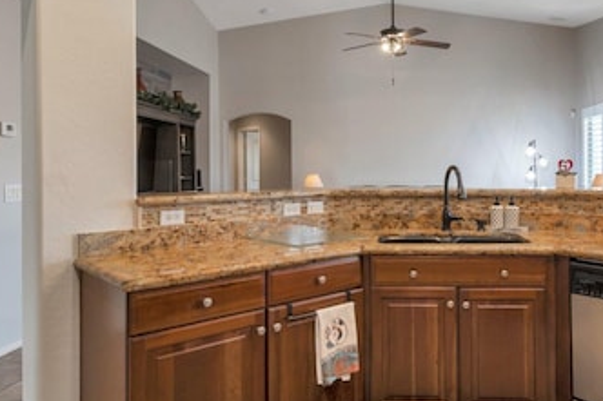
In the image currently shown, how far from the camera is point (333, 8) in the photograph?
6719 millimetres

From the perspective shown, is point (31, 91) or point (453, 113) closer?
point (31, 91)

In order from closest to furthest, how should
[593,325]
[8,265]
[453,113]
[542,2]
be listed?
[593,325]
[8,265]
[542,2]
[453,113]

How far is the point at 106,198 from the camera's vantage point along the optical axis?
244 centimetres

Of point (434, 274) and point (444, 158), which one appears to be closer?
point (434, 274)

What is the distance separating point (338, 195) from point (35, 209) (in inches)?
60.9

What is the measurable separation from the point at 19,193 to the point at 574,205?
12.2ft

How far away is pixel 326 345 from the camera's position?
2.28 m

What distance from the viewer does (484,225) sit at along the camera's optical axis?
2.91 metres

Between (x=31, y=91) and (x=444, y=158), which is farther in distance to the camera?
(x=444, y=158)

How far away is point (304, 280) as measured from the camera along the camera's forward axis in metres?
2.25

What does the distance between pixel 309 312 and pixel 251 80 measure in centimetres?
537

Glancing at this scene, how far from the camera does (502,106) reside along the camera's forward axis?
6.58m

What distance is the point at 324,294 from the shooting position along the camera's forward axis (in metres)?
2.31

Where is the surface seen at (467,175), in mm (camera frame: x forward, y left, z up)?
(6606, -2180, 331)

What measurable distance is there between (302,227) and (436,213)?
80 centimetres

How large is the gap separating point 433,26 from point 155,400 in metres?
5.91

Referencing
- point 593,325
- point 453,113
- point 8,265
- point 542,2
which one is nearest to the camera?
point 593,325

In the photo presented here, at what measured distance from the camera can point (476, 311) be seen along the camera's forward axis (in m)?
2.35

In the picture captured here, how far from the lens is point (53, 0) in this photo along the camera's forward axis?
7.51 feet

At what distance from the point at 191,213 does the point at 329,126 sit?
4423 millimetres

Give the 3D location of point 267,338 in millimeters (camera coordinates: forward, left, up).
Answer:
(2149, 117, -545)

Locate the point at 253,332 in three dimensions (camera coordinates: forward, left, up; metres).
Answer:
(2.11, 0.17, -0.51)
